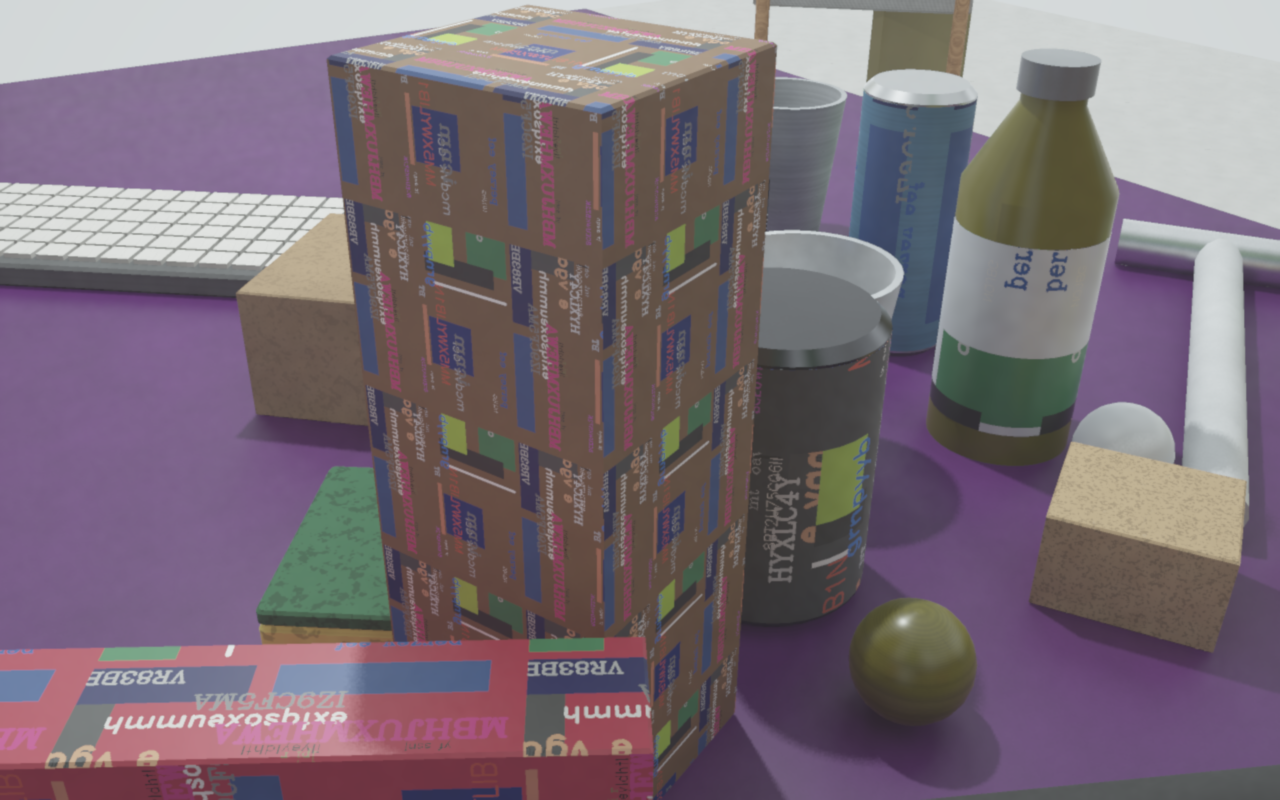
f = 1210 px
I need the actual distance from the can at 913,188 to the box at 1141,545, not the on-screen one. No need to be exact.
22 cm
Length of the bottle at 1025,271 (longest side)? No need to be exact.
Maybe 17 cm.
Which is farther away in this picture, the box at 1141,545 or the bottle at 1025,271?
The more distant is the bottle.
